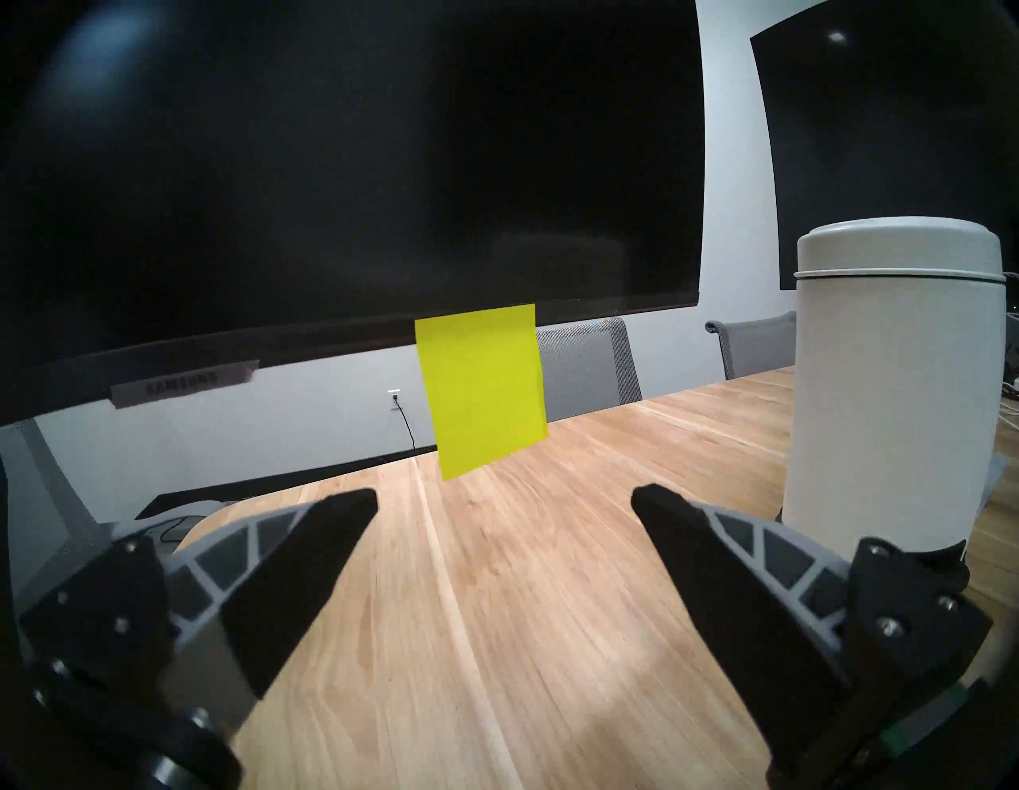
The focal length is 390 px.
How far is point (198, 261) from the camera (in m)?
0.11
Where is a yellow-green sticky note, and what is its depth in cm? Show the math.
Location: (479, 358)
Edges: (473, 311), (494, 459)
Apparent span = sqrt((494 - 473)**2 + (459 - 311)**2) = 149 px
Actual span ~ 7.6 cm
Depth = focal length * actual span / apparent span = 390 * 7.6 / 149 = 19.9 cm
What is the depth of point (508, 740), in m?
0.19
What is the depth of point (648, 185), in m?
0.27
